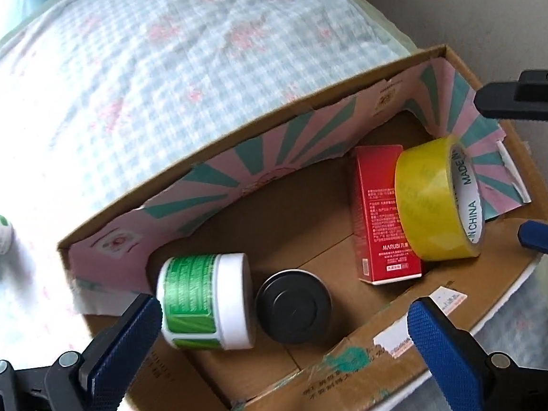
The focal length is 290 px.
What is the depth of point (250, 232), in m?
0.246
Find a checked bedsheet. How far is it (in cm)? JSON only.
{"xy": [144, 67], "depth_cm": 27.4}
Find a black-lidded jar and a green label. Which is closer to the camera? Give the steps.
Black-lidded jar: pixel (293, 311), depth: about 19.3 cm
Green label: pixel (205, 300), depth: about 16.9 cm
Depths: 16.9 < 19.3
Closer to the camera: green label
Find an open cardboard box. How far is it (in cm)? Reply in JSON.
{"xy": [334, 380], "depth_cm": 16.9}
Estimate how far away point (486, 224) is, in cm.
22.3
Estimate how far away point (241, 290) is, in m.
0.173
